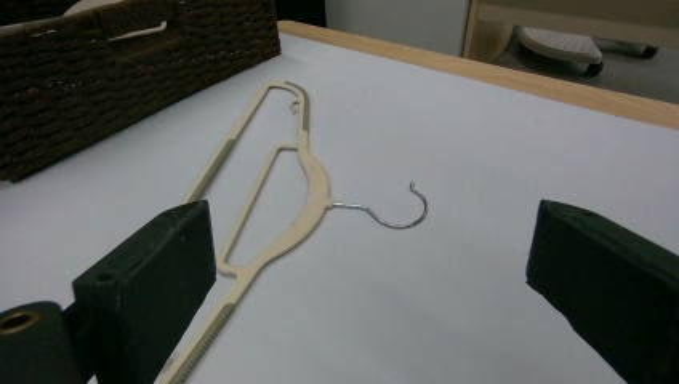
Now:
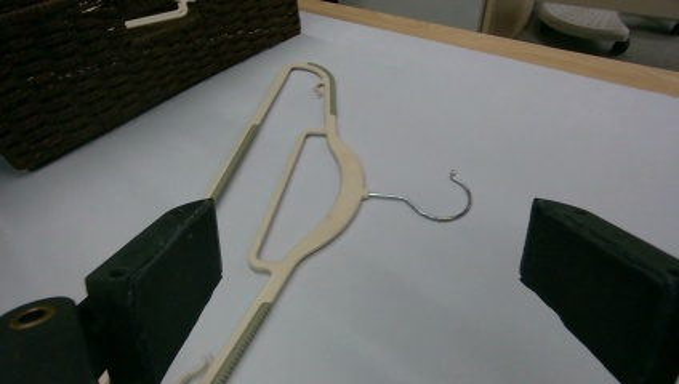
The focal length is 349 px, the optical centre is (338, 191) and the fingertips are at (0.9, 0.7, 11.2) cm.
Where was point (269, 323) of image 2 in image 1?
[232, 323]
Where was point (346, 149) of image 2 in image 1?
[315, 162]
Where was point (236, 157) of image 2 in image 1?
[211, 170]
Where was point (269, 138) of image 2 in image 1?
[244, 152]
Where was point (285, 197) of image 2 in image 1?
[255, 207]
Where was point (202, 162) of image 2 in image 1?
[178, 175]
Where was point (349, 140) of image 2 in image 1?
[319, 154]
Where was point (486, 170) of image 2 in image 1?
[443, 182]
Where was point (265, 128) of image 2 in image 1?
[240, 143]
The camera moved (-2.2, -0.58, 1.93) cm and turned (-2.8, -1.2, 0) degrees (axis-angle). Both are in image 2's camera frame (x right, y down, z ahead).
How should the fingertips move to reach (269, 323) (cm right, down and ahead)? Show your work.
Match in image 1: (232, 323)
Lens distortion: small
Corrected for the turn = (232, 323) rotated by (2.8, 1.2, 0) degrees = (242, 303)
Shift in x = 242 - 269 = -27 px
Pixels from centre = 242 - 338 = -96 px
Depth = (focal length * move right - pixels from centre * move ahead) / shift = (349 * (-2.2) - (-96) * 1.93) / (-27) = (-767.8 - (-185.28)) / (-27) = -582.52 / (-27) = 21.6 cm
Right of the camera = (x - centre x) * depth / focal length = (269 - 338) * 21.6 / 349 = -4.3 cm
Down from the camera = (y - centre y) * depth / focal length = (323 - 191) * 21.6 / 349 = 8.2 cm
Offset = (right, down, depth) - fingertips = (-4.3, 8.2, 21.6) - (0.9, 0.7, 11.2) = (-5.2, 7.5, 10.4) cm
Between the fingers? no
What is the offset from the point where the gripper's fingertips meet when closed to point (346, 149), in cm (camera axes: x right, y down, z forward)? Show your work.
Match in image 1: (315, 162)
Lens distortion: small
Corrected for the turn = (315, 162) rotated by (2.8, 1.2, 0) degrees = (322, 145)
Shift in x = 322 - 346 = -24 px
Pixels from centre = 322 - 338 = -16 px
Depth = (focal length * move right - pixels from centre * move ahead) / shift = (349 * (-2.2) - (-16) * 1.93) / (-24) = (-767.8 - (-30.88)) / (-24) = -736.92 / (-24) = 30.7 cm
Right of the camera = (x - centre x) * depth / focal length = (346 - 338) * 30.7 / 349 = 0.7 cm
Down from the camera = (y - centre y) * depth / focal length = (149 - 191) * 30.7 / 349 = -3.7 cm
Offset = (right, down, depth) - fingertips = (0.7, -3.7, 30.7) - (0.9, 0.7, 11.2) = (-0.2, -4.4, 19.5) cm
Between the fingers? no
